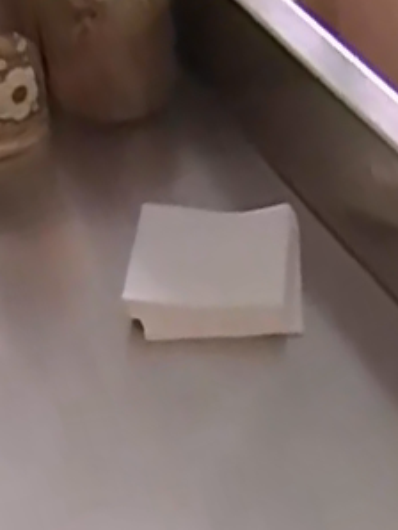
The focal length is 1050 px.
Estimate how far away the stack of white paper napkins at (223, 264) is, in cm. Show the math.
Edge pixels: (126, 272), (301, 272)
Actual size ≈ 11.2 cm
Size in the image = 301 − 126 = 175 px
Distance = focal length × actual size ÷ size in the image = 1050 × 11.2 ÷ 175 = 67.2 cm
